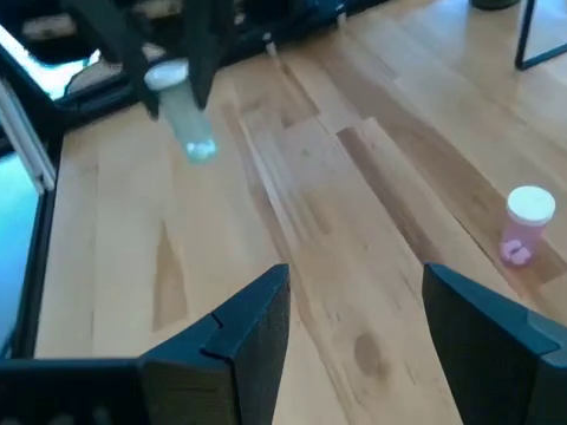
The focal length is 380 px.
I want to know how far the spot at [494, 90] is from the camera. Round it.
about 0.37 m

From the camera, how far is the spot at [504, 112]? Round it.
about 0.35 m

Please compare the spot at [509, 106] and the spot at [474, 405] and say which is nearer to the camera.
the spot at [474, 405]

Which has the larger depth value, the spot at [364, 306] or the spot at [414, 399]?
the spot at [364, 306]

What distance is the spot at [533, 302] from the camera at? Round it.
about 0.24 m

